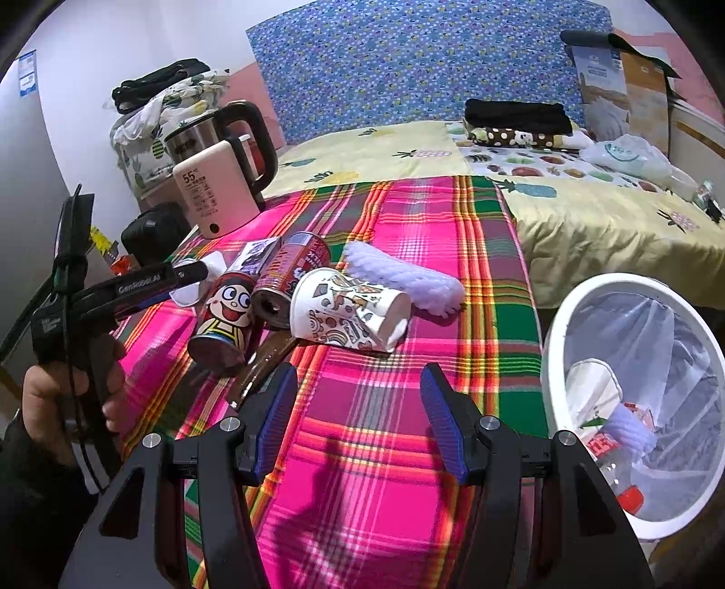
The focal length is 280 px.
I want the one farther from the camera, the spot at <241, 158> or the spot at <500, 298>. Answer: the spot at <241, 158>
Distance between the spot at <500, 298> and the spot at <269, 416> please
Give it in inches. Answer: around 7.9 inches
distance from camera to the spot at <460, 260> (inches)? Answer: around 10.1 inches
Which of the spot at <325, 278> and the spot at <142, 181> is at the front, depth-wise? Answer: the spot at <325, 278>
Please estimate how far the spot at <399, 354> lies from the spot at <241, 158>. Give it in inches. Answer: around 16.9 inches
